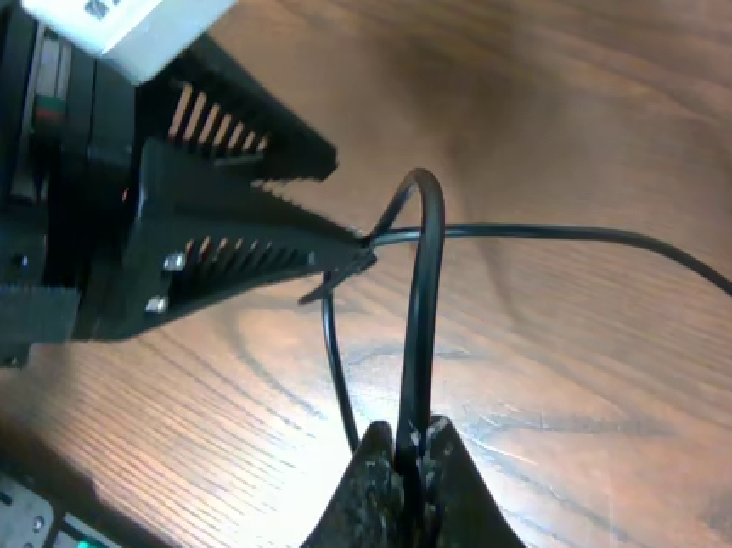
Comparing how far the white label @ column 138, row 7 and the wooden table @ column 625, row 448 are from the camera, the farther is the wooden table.
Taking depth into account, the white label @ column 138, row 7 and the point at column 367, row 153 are 11.0 in apart.
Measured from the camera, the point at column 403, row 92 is 14.9 in away.
